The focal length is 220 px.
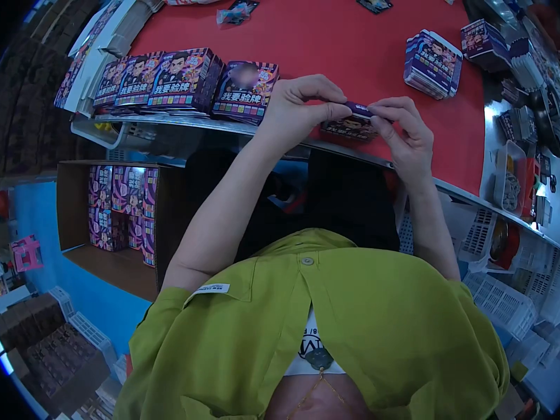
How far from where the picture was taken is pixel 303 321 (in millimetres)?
178

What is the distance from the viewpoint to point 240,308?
0.596 ft

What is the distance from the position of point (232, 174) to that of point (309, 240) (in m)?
0.146

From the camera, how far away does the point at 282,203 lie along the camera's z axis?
890 millimetres

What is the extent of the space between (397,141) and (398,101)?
0.052 metres

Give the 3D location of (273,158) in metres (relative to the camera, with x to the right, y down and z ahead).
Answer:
(-0.008, -0.059, 0.244)

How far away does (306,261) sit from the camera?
8.83 inches

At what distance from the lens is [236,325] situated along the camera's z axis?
170 mm

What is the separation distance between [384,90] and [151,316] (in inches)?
19.40

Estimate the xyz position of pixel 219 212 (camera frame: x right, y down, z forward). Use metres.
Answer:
(-0.076, 0.002, 0.263)

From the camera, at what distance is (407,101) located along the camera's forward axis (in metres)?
0.202

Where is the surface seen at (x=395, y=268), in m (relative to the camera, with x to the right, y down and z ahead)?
(0.120, 0.062, 0.198)

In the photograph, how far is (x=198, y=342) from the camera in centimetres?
15.7

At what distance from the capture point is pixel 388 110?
20.7 centimetres

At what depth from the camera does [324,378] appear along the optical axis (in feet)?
0.435
